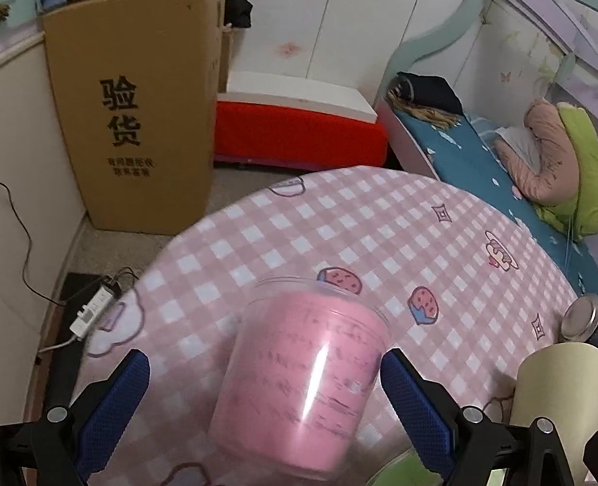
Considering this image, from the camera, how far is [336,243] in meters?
0.21

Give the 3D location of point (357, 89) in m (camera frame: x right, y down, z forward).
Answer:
(0.318, -0.792, 1.383)

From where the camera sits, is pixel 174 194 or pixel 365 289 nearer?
pixel 365 289

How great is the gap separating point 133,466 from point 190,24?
0.74m

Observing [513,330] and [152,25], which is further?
[152,25]

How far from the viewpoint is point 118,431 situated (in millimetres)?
68

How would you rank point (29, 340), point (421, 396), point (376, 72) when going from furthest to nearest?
point (376, 72) > point (29, 340) > point (421, 396)

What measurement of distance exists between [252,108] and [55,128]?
27.52 inches

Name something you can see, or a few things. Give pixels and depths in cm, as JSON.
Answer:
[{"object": "cardboard box", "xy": [138, 106], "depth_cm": 63.9}, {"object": "pink cup", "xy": [303, 379], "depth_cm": 9.2}, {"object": "round pink checked table", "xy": [362, 228], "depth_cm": 23.0}]

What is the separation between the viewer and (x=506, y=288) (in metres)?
0.23

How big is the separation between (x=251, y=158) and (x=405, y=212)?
41.05 inches

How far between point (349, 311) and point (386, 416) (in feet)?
0.27

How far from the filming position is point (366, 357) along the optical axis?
4.14 inches

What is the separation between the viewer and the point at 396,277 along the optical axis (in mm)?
206

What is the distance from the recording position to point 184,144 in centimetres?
76.3

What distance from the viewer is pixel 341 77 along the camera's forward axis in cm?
132.5

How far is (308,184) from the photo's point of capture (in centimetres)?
24.7

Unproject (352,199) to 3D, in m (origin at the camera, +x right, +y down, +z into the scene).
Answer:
(0.045, -0.037, 0.249)
